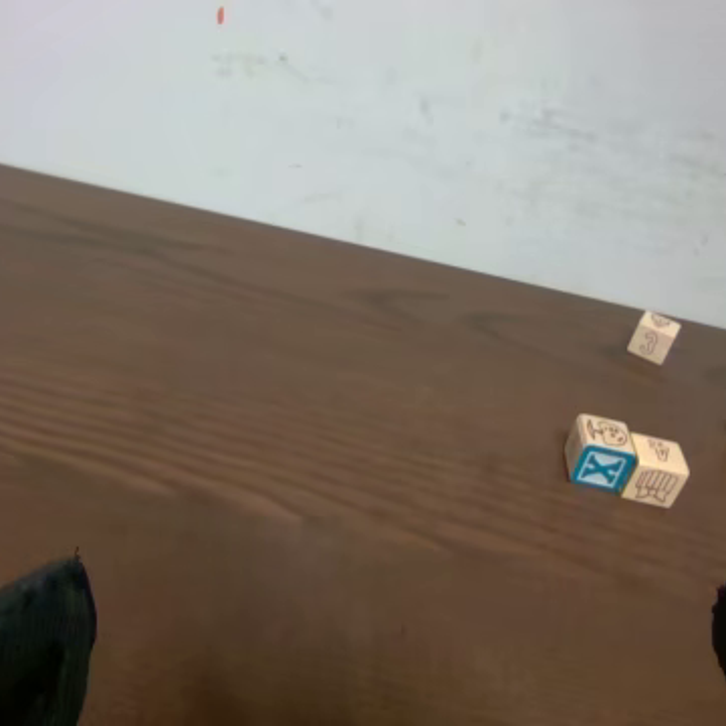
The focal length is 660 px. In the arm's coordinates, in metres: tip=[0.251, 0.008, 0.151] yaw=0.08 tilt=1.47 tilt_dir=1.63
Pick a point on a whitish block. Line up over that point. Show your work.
Whitish block: at (658, 476)
Going straight down, the gripper lands: below the picture
Offset right in the picture ≈ 0.177 m
Offset up in the picture ≈ 0.220 m
Picture right, in the arm's axes = (cos(yaw), sin(yaw)) = (cos(0.08), sin(0.08)) = (0.997, 0.080)
Picture up, in the arm's axes = (-sin(yaw), cos(yaw)) = (-0.080, 0.997)
Move = offset right * picture right + offset up * picture up = 0.177 * (0.997, 0.080) + 0.220 * (-0.080, 0.997) = (0.159, 0.234) m
New position = tip + move = (0.251, 0.008) + (0.159, 0.234) = (0.410, 0.242) m
Length of the move = sqrt(0.159^2 + 0.234^2) = 0.283 m
Lined up to begin with (within 0.02 m)? 0.283 >= 0.02, so no
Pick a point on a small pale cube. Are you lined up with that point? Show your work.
Small pale cube: at (599, 450)
Going straight down, the gripper lands: below the picture
Offset right in the picture ≈ 0.143 m
Offset up in the picture ≈ 0.229 m
Picture right, in the arm's axes = (cos(yaw), sin(yaw)) = (cos(0.08), sin(0.08)) = (0.997, 0.080)
Picture up, in the arm's axes = (-sin(yaw), cos(yaw)) = (-0.080, 0.997)
Move = offset right * picture right + offset up * picture up = 0.143 * (0.997, 0.080) + 0.229 * (-0.080, 0.997) = (0.124, 0.240) m
New position = tip + move = (0.251, 0.008) + (0.124, 0.240) = (0.375, 0.248) m
Length of the move = sqrt(0.124^2 + 0.240^2) = 0.270 m
Lined up (within 0.02 m)? 0.270 >= 0.02, so no
